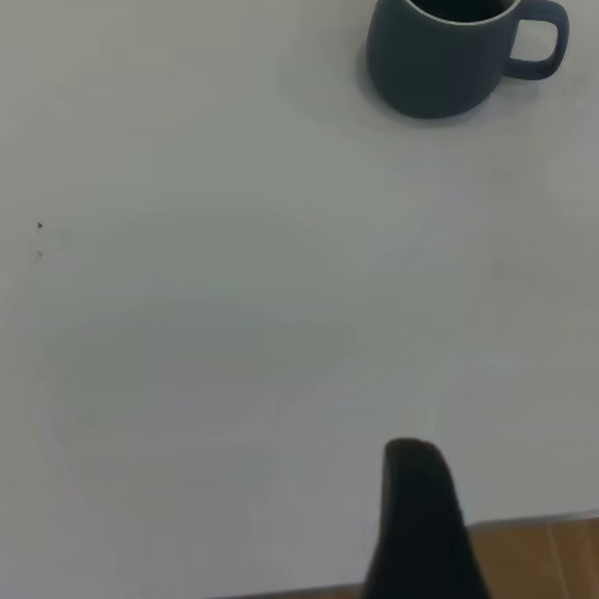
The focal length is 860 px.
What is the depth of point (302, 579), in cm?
45.8
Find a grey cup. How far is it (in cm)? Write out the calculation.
Pixel: (436, 68)
Endpoints: (368, 37), (567, 37)
Size in the image = 567 - 368 = 199 px
Actual size ≈ 13.1 cm
Distance from the camera = focal length · actual size / size in the image = 860 · 13.1 / 199 = 56.6 cm
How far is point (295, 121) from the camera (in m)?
0.58
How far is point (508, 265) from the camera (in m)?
0.54
